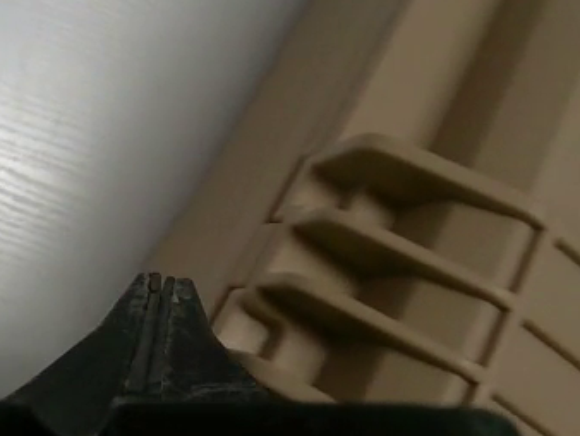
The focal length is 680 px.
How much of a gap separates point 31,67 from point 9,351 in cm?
13.1

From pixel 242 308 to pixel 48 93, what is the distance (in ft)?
0.625

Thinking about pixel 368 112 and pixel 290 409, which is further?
pixel 368 112

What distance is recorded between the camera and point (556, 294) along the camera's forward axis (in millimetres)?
156

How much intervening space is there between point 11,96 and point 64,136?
30 mm

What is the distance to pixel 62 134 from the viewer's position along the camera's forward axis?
1.003ft

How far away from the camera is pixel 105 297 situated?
0.312m

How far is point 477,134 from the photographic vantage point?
17.1 cm

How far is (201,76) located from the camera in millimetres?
346

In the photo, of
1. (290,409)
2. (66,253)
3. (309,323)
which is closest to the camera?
(290,409)

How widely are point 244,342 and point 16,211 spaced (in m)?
0.176

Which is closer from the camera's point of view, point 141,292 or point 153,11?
point 141,292

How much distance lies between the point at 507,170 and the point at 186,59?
0.719 feet

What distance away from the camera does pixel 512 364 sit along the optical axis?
14.9 cm

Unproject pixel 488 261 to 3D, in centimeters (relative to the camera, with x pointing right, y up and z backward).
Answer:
(4.1, -0.9, -15.1)

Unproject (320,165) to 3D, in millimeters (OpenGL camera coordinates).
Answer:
(7, 13, -172)

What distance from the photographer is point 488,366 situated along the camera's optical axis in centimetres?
14.3

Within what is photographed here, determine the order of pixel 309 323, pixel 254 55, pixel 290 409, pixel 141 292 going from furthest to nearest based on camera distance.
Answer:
1. pixel 254 55
2. pixel 309 323
3. pixel 141 292
4. pixel 290 409

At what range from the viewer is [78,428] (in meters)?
0.067

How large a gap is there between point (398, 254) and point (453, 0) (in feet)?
0.251

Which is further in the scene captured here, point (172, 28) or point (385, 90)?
point (172, 28)

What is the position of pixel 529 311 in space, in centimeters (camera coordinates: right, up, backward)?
(5.0, -2.0, -15.0)

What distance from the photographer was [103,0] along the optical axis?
32.1 cm
